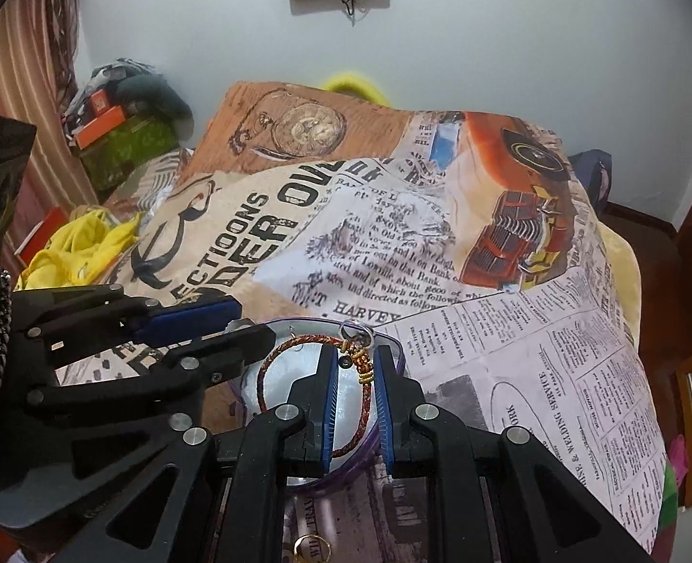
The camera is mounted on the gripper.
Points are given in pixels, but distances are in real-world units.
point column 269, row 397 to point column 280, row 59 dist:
54.2 in
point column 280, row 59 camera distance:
40.3 in
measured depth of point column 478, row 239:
9.5 in
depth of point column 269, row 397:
6.4 in
